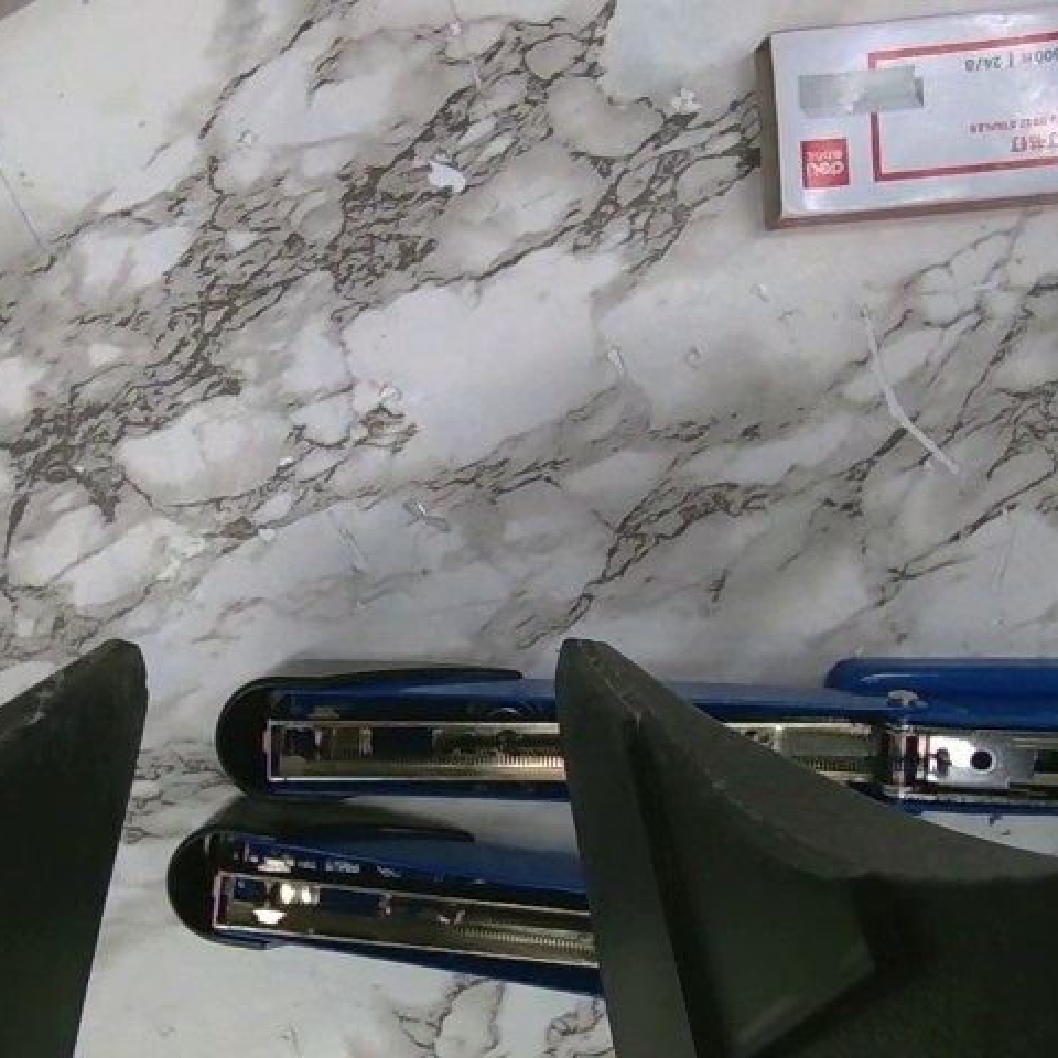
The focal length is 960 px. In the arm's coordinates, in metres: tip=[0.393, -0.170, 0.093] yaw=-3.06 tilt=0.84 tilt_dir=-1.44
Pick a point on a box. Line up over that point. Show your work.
Box: at (933, 115)
Spot straight below the gripper: (384, 609)
Gap right in the image ≈ 0.117 m
Gap up in the image ≈ 0.106 m
Image right, in the arm's axes = (cos(yaw), sin(yaw)) = (cos(-3.06), sin(-3.06)) = (-0.997, -0.082)
Image up, in the arm's axes = (-sin(yaw), cos(yaw)) = (0.082, -0.997)
Move = gap right · image right + gap up · image up = 0.117 · (-0.997, -0.082) + 0.106 · (0.082, -0.997) = (-0.108, -0.115) m
Target = tip + move = (0.393, -0.170) + (-0.108, -0.115) = (0.285, -0.285) m
Length of the move = √((-0.108)² + (-0.115)²) = 0.158 m
Lined up before moving (within 0.02 m)? 0.158 ≥ 0.02, so no
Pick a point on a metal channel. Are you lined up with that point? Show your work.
Metal channel: at (415, 924)
Spot straight below the gripper: (384, 609)
Gap right in the image ≈ 0.009 m
Gap up in the image ≈ -0.066 m
Image right, in the arm's axes = (cos(yaw), sin(yaw)) = (cos(-3.06), sin(-3.06)) = (-0.997, -0.082)
Image up, in the arm's axes = (-sin(yaw), cos(yaw)) = (0.082, -0.997)
Move = gap right · image right + gap up · image up = 0.009 · (-0.997, -0.082) + (-0.066) · (0.082, -0.997) = (-0.014, 0.065) m
Target = tip + move = (0.393, -0.170) + (-0.014, 0.065) = (0.379, -0.105) m
Length of the move = √((-0.014)² + 0.065²) = 0.066 m
Lined up (within 0.02 m)? 0.066 ≥ 0.02, so no
